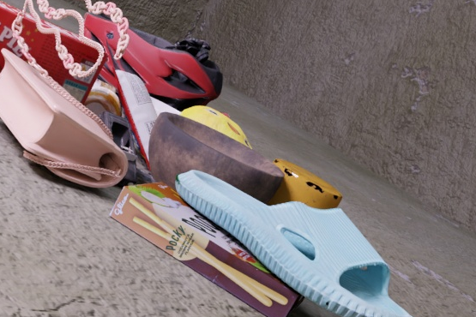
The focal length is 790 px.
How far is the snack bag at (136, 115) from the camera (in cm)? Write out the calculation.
Edge pixels: (116, 69), (148, 161)
True span ≈ 12.6 cm
Span in pixels = √((148 − 116)² + (161 − 69)²) = 97 px
Distance from the camera = focal length × true span ÷ span in pixels = 790 × 12.6 ÷ 97 = 102.6 cm
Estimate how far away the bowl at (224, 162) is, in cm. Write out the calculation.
Edge pixels: (149, 136), (277, 190)
True span ≈ 16.0 cm
Span in pixels = √((277 − 149)² + (190 − 136)²) = 139 px
Distance from the camera = focal length × true span ÷ span in pixels = 790 × 16.0 ÷ 139 = 90.9 cm
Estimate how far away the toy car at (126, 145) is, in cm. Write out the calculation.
Edge pixels: (112, 113), (134, 182)
True span ≈ 8.0 cm
Span in pixels = √((134 − 112)² + (182 − 113)²) = 72 px
Distance from the camera = focal length × true span ÷ span in pixels = 790 × 8.0 ÷ 72 = 87.8 cm
